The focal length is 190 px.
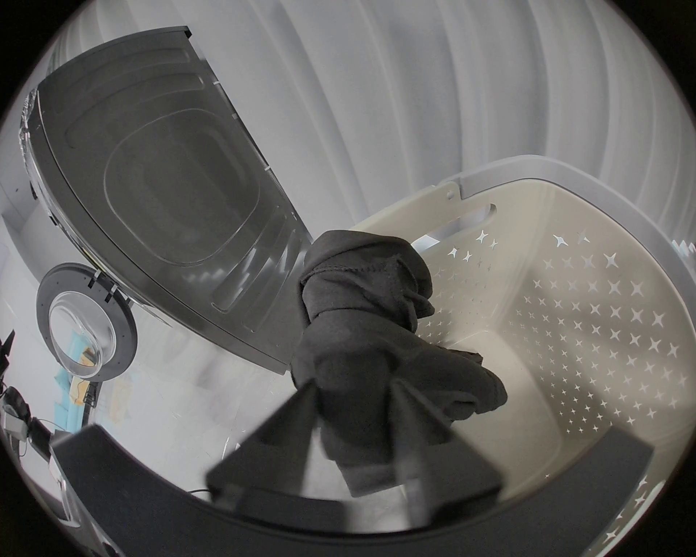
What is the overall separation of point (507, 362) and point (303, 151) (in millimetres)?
667

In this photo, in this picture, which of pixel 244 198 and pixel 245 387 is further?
pixel 245 387

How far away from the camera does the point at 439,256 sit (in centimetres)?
18.7

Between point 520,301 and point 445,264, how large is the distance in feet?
0.592

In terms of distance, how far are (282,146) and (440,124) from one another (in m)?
0.360

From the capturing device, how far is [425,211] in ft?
0.469

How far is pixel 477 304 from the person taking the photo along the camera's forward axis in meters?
0.279

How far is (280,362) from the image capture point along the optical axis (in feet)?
1.415

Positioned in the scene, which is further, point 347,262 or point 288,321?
point 288,321

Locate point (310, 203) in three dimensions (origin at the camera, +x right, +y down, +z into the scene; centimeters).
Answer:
(-11.1, -21.6, 51.3)

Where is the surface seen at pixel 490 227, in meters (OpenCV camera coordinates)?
(0.154, -0.055, 0.172)

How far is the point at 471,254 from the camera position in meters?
0.195

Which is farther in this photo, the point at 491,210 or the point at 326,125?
the point at 326,125

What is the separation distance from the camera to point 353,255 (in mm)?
106

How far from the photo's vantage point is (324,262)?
0.106 metres

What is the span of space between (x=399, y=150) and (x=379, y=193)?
114 mm

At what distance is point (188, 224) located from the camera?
0.248 m

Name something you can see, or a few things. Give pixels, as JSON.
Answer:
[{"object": "dark garment", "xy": [363, 325]}]
